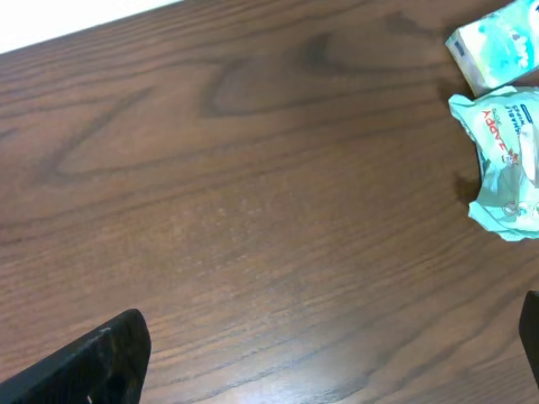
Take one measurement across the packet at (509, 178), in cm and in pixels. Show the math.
Real size ≈ 10.8 cm
Edge pixels: (495, 91), (519, 239)
Size in pixels = √((519 - 495)² + (239 - 91)²) = 150 px
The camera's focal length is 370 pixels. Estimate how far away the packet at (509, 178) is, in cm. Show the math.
Depth = focal length · real size / size in pixels = 370 · 10.8 / 150 = 26.6 cm
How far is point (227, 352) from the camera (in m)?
0.27
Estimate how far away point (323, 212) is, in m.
0.28
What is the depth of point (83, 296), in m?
0.27
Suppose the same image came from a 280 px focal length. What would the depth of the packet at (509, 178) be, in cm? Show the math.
Depth = focal length · real size / size in pixels = 280 · 10.8 / 150 = 20.2 cm
